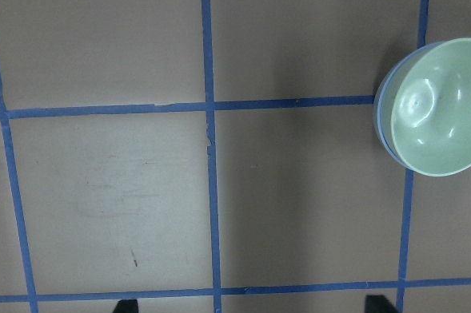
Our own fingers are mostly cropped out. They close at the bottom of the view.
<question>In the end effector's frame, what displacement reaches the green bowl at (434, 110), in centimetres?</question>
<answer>Right: 23.1 cm, up: 9.8 cm, forward: 27.9 cm</answer>
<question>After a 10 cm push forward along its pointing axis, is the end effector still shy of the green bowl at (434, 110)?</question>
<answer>Yes</answer>
